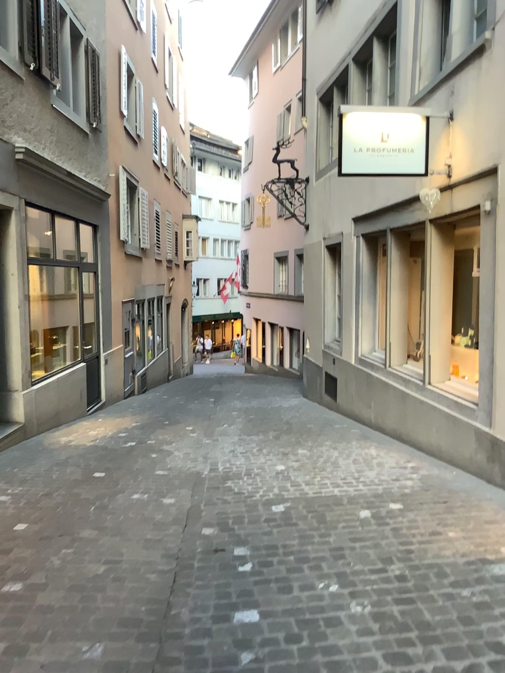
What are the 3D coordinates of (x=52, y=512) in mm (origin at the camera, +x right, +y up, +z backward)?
(-1352, -1249, -3789)

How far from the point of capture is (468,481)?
448 cm

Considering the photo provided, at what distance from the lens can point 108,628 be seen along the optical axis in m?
2.38

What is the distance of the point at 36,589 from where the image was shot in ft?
8.85

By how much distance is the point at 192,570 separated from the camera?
9.75 feet

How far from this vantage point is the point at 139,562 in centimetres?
305

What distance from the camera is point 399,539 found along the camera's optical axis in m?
3.32

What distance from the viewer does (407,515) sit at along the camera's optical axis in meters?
3.72

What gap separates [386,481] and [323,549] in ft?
5.00

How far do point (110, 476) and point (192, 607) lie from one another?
2.35m

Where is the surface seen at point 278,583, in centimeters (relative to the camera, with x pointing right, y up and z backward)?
(14, -128, -280)

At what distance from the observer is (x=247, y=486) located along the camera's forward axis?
14.8ft

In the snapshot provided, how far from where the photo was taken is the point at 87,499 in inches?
161

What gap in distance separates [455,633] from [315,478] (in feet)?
7.90

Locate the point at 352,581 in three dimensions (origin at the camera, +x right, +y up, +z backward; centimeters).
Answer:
(51, -126, -280)
